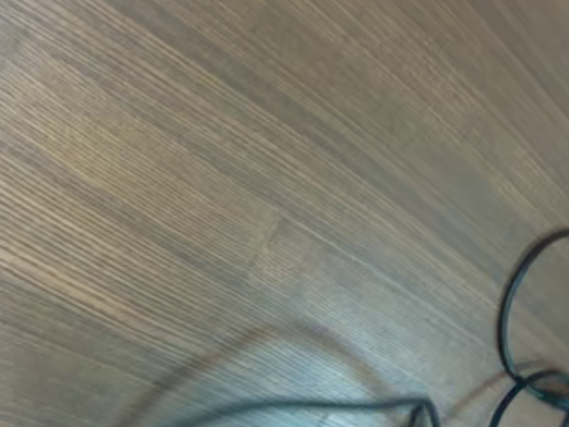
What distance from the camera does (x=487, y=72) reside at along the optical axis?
1.368 feet

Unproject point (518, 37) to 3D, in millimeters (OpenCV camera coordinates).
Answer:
(161, -121, 428)

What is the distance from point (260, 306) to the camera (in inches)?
13.74

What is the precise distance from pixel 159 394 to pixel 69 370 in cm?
5.3

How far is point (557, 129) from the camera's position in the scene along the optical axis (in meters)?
0.46

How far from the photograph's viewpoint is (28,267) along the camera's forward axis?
0.28m

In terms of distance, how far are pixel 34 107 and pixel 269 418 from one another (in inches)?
8.79

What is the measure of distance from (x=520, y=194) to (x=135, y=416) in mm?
311

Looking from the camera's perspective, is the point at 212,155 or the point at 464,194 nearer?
the point at 212,155

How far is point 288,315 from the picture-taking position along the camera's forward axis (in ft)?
1.18

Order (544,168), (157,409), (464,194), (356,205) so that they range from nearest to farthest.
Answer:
(157,409) < (356,205) < (464,194) < (544,168)

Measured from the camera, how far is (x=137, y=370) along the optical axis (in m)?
0.32

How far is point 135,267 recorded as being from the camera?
1.015 feet

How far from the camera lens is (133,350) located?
12.34 inches

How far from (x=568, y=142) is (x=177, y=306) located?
1.064ft

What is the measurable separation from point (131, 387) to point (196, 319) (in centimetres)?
5.0

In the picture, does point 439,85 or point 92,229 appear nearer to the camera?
point 92,229

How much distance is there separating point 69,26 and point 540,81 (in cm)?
32.8

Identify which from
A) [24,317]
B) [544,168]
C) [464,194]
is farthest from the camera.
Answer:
[544,168]

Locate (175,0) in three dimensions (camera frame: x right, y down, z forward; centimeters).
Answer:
(-5.6, -10.8, 30.6)

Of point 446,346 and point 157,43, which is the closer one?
point 157,43

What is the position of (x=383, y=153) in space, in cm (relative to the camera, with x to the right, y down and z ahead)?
(6.1, -3.7, 38.1)

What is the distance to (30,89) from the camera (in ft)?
0.91
